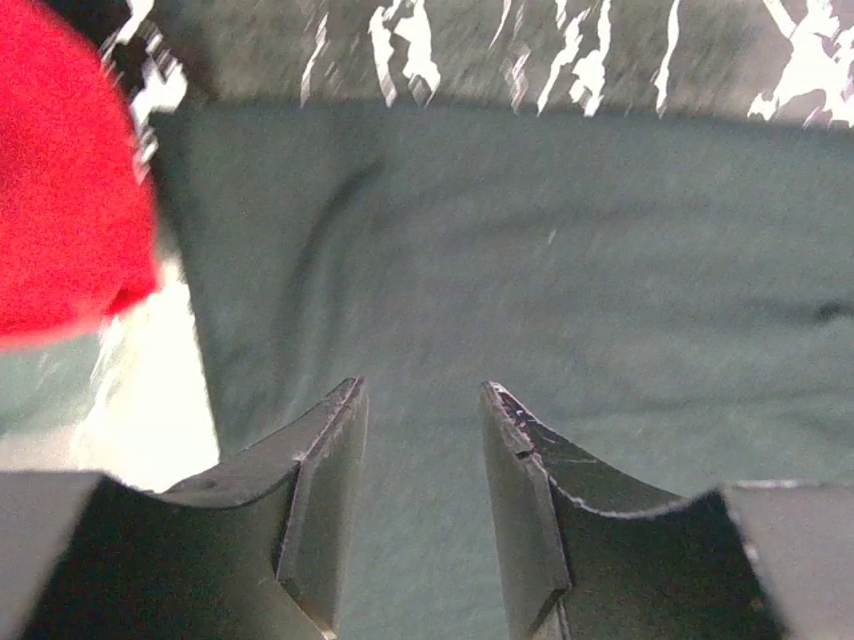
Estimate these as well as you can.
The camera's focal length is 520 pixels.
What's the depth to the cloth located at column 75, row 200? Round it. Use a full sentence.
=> Along the camera's viewing axis, the cloth located at column 75, row 200 is 12 centimetres out.
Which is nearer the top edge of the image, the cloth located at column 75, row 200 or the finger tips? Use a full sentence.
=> The cloth located at column 75, row 200 is closer to the top edge than the finger tips.
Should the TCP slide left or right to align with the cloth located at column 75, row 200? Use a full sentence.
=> The side of the gripper that the cloth located at column 75, row 200 is on is the left.
